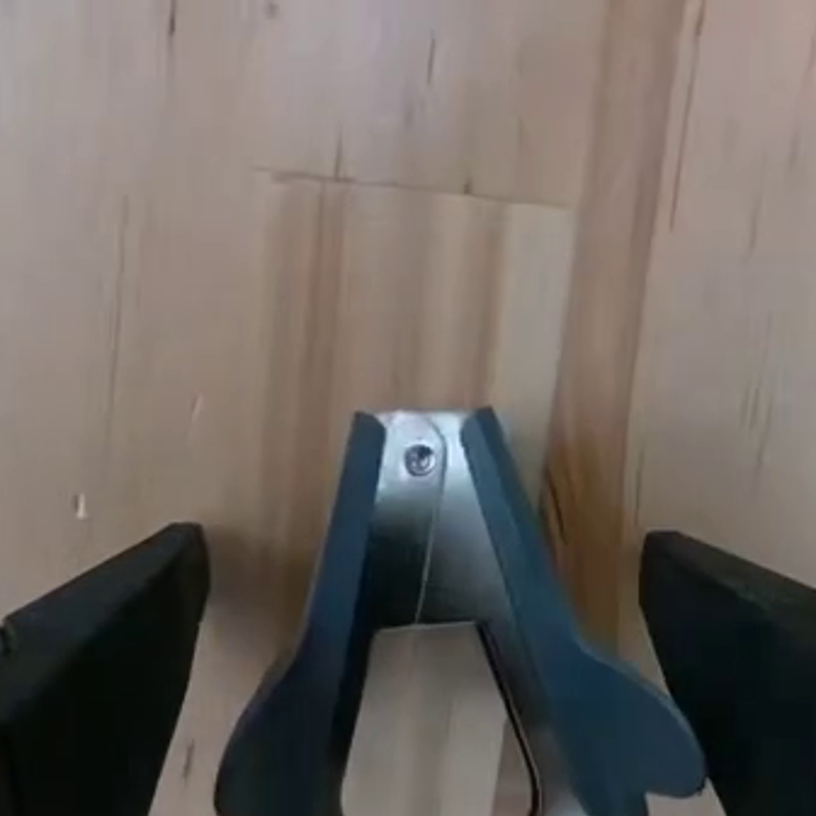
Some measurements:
Q1. Tell me the sideways offset of the dark blue staple remover at 547,656 relative to the end effector. Answer in cm.
A1. 1.1 centimetres right

